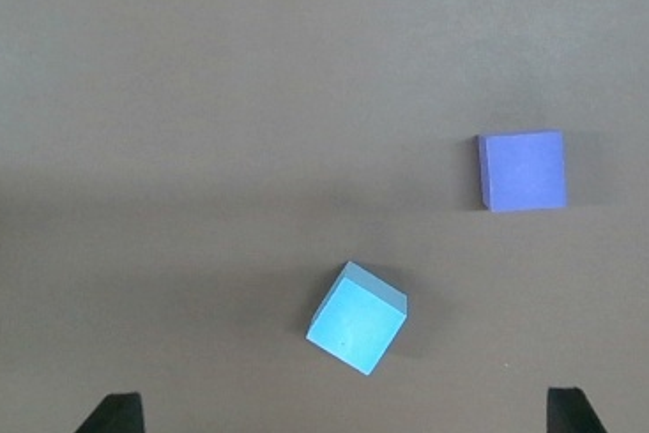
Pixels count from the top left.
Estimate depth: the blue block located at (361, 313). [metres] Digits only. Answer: 0.544
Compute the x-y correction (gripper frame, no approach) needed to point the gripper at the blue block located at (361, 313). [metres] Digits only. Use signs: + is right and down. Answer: [-0.009, 0.111]
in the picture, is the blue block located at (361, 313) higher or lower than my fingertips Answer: higher
